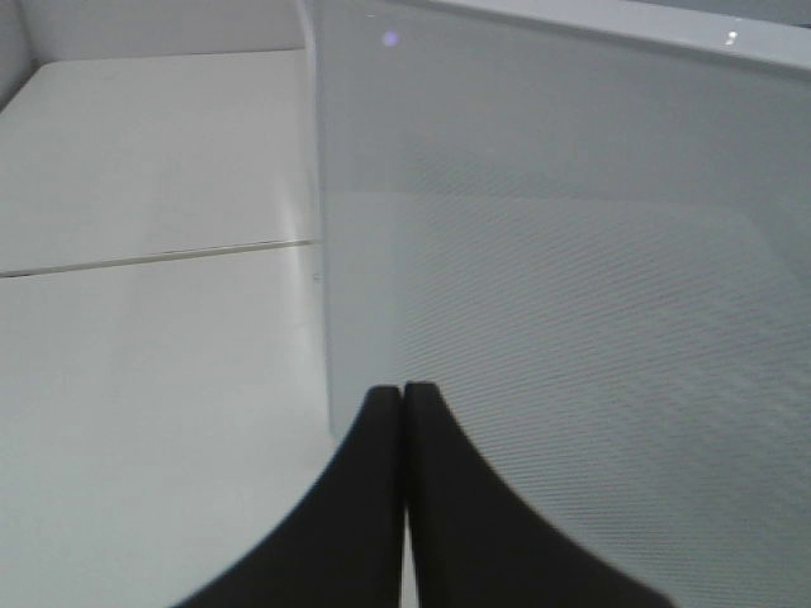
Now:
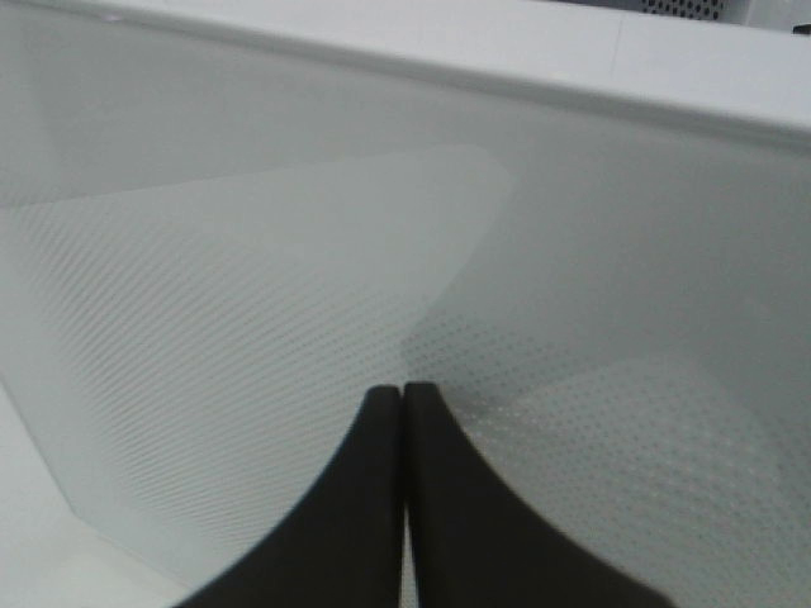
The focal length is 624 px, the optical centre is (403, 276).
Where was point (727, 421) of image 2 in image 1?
out of view
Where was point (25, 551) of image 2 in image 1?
[306, 464]
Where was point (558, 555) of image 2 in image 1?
on the gripper
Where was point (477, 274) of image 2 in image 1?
out of view
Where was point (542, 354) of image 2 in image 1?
out of view
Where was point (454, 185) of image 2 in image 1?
out of view
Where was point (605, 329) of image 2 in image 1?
out of view
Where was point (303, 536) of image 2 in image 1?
on the gripper
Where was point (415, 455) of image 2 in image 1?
on the gripper
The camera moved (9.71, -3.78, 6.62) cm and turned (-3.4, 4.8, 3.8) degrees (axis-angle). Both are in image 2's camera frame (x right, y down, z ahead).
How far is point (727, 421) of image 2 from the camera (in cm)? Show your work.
In image 1: out of view, so can't triangulate
Depth ≈ 10.3 cm
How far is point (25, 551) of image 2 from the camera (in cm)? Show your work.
In image 1: (306, 464)
Lens distortion: small
Without the rotation = (306, 464) rotated by (3.4, -4.8, -3.8) degrees = (265, 435)
Shift in x = 265 - 25 = 240 px
Pixels from centre = 265 - 403 = -138 px
Depth = (focal length × move right - pixels from centre × move ahead) / shift = (624 × 9.71 - (-138) × 6.62) / 240 = (6059.04 - (-913.56)) / 240 = 6972.6 / 240 = 29.1 cm
